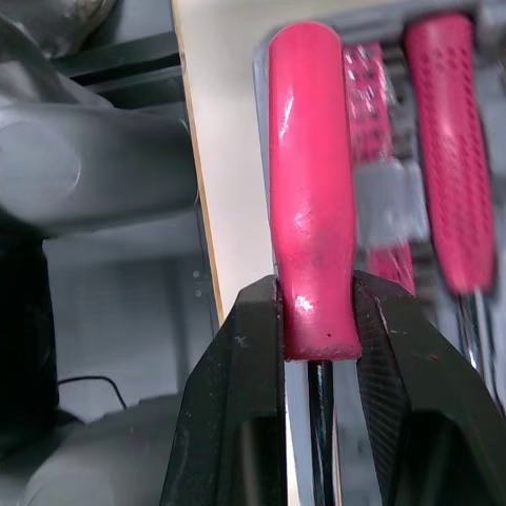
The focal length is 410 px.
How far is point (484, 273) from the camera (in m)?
0.149
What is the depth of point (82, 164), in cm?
28.1
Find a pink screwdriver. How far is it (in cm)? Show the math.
Position in the image: (440, 41)
Endpoints: (429, 205), (490, 198)
Size in pixels = √((490 − 429)² + (205 − 198)²) = 61 px
Physical size ≈ 2.1 cm
Depth = focal length × physical size / size in pixels = 410 × 2.1 / 61 = 14.1 cm
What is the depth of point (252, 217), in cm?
18.1
